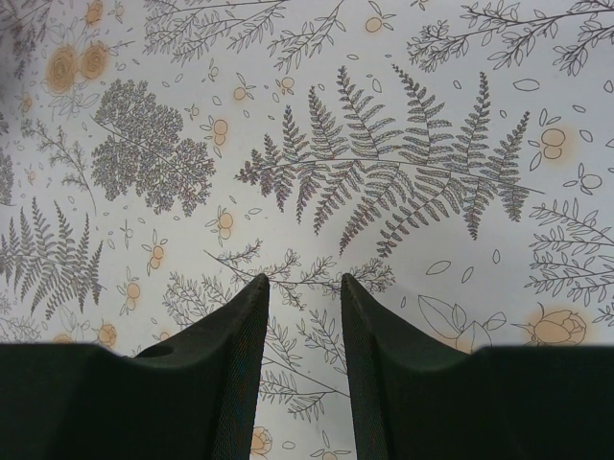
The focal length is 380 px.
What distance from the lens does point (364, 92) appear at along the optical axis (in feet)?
0.654

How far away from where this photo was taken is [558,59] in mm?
163

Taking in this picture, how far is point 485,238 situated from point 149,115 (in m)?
0.232

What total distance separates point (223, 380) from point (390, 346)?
34 millimetres

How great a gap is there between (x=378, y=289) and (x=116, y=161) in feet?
0.703

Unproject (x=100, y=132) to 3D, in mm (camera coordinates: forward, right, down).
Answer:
(287, -159, -78)

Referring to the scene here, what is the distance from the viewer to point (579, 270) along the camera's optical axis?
158 mm

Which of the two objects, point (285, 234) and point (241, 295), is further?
point (285, 234)

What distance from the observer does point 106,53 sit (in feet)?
0.937

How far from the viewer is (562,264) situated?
0.161m

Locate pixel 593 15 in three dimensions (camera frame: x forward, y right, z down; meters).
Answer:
(0.158, 0.121, -0.092)

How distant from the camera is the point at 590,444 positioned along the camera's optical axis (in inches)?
1.15

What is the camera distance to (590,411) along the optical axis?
1.20 inches

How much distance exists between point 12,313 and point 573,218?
0.419m

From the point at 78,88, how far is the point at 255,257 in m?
0.215

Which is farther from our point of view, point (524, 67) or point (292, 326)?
point (292, 326)

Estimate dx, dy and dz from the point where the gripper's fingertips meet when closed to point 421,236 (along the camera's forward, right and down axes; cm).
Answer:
(3.6, 5.8, -1.8)

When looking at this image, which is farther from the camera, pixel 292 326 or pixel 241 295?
pixel 292 326

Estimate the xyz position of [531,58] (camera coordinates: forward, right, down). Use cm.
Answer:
(16.7, 10.0, -7.9)

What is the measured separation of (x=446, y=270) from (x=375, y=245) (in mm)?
37

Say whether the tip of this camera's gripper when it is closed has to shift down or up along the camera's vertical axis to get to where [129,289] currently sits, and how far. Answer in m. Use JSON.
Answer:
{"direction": "down", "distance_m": 0.021}

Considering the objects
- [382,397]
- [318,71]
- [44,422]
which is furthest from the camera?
[318,71]

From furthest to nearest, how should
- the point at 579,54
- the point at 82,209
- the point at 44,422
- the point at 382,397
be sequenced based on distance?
the point at 82,209 → the point at 579,54 → the point at 382,397 → the point at 44,422

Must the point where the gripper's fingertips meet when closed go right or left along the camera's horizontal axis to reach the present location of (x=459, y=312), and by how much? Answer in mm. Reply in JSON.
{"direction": "right", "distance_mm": 73}

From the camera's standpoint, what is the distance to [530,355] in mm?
33

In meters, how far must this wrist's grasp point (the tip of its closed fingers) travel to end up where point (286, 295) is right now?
0.070

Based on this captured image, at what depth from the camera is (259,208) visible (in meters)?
0.225
